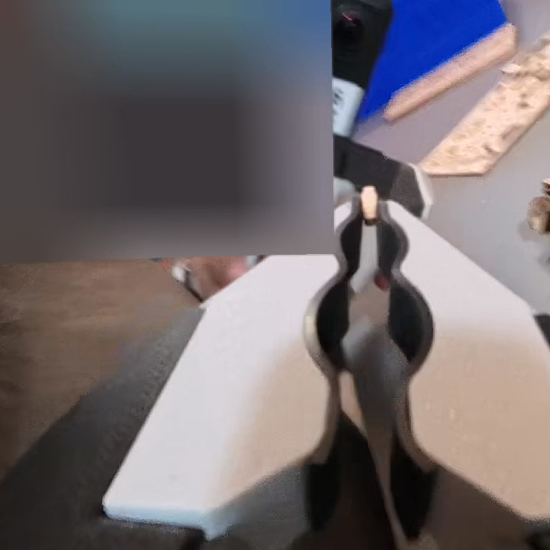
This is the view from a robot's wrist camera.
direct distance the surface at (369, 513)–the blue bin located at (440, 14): 58.9 cm
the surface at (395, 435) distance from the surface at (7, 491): 20.0 cm
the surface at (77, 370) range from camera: 23.4 cm
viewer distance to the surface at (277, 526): 7.2 cm
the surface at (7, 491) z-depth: 7.4 cm
